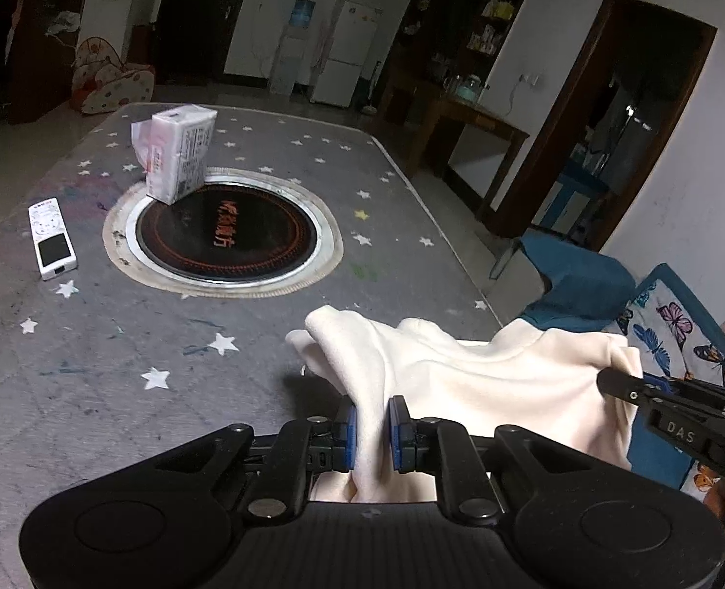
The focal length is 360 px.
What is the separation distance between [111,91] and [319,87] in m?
2.46

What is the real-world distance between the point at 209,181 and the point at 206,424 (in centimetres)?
40.8

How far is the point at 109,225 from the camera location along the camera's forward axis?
0.36 metres

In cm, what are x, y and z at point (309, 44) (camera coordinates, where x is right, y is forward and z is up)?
(-67.1, 369.1, 312.1)

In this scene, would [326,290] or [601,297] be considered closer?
[326,290]

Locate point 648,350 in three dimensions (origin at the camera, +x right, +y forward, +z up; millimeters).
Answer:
(1099, 1062, -198)

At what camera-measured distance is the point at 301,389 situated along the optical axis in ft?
0.95

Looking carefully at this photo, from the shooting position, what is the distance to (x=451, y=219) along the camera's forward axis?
2.46 meters

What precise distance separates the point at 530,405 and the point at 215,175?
544mm

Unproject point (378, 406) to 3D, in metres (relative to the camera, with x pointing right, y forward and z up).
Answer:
(0.006, 0.140, -0.045)

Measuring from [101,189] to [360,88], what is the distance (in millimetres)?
4462

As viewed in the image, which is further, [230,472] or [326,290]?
[326,290]

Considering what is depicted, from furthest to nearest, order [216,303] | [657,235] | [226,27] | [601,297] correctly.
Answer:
[226,27], [657,235], [601,297], [216,303]

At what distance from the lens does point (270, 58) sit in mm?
3778

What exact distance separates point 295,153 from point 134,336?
0.53m

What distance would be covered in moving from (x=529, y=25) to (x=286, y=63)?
2.96 metres

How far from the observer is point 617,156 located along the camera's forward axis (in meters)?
2.86

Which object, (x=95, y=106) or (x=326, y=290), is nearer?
(x=326, y=290)

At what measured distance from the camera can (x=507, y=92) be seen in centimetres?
230.9

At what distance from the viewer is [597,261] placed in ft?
4.10

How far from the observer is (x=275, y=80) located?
3.92 meters

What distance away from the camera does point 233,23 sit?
329.7 cm

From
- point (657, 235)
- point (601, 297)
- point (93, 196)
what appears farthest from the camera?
point (657, 235)
